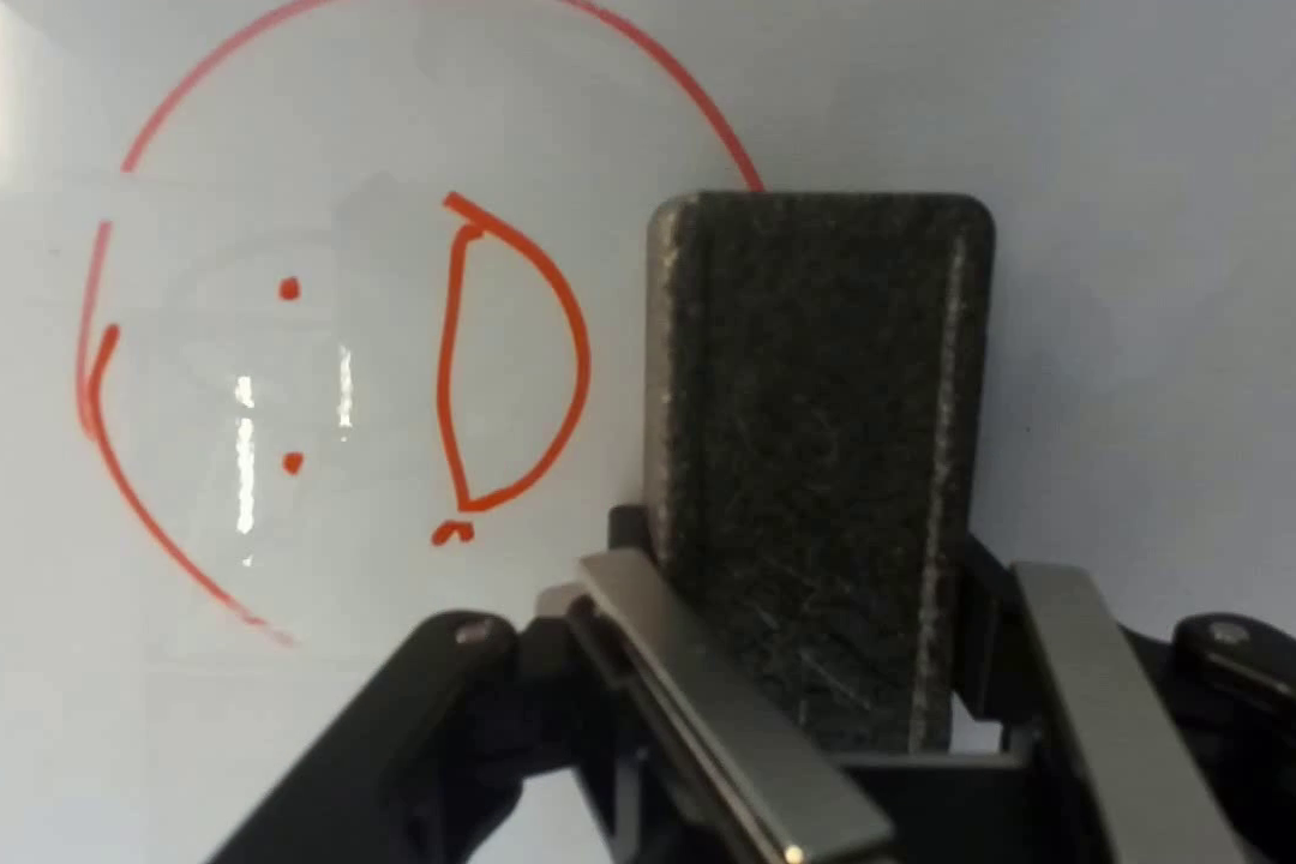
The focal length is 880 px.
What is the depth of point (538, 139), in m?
0.150
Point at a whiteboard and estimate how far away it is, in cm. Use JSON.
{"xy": [253, 220], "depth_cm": 14.9}
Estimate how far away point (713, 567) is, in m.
0.135
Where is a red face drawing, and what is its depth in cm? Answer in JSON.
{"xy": [360, 346], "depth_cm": 15.5}
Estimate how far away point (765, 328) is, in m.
0.127
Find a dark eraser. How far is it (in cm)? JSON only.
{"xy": [819, 289], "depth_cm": 12.7}
